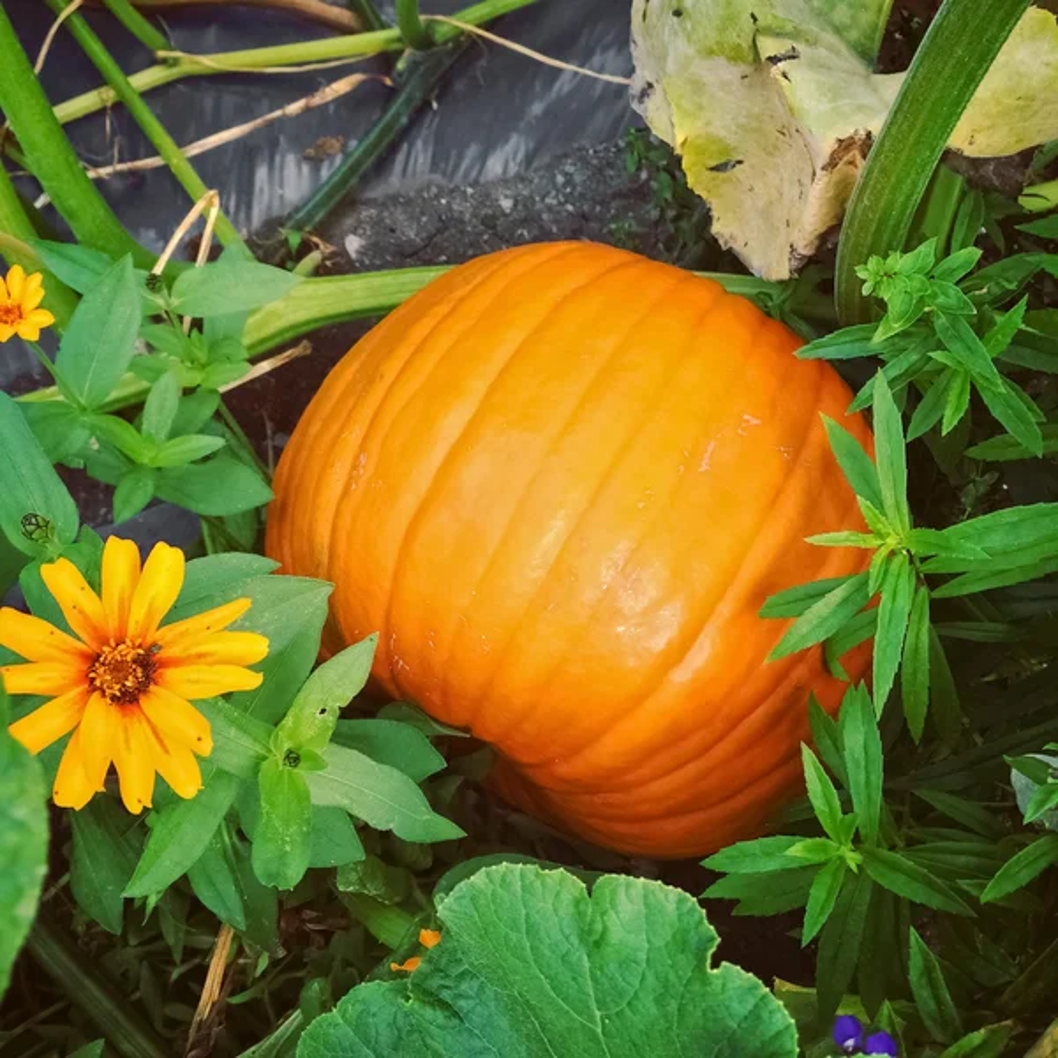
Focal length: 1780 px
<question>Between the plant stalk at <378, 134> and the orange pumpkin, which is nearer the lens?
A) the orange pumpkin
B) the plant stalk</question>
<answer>A</answer>
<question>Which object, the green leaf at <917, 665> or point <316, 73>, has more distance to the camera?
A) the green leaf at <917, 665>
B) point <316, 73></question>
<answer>B</answer>
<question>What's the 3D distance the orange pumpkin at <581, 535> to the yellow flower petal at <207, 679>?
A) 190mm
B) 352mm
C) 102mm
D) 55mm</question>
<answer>A</answer>
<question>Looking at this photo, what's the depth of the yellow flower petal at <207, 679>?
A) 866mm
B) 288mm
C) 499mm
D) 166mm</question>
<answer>C</answer>
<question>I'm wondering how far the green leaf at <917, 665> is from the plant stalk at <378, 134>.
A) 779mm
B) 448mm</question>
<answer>B</answer>
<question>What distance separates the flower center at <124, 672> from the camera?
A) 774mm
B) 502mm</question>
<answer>B</answer>
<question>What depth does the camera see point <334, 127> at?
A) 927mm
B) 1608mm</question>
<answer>A</answer>
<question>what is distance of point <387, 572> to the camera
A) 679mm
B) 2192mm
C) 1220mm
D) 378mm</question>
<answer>A</answer>
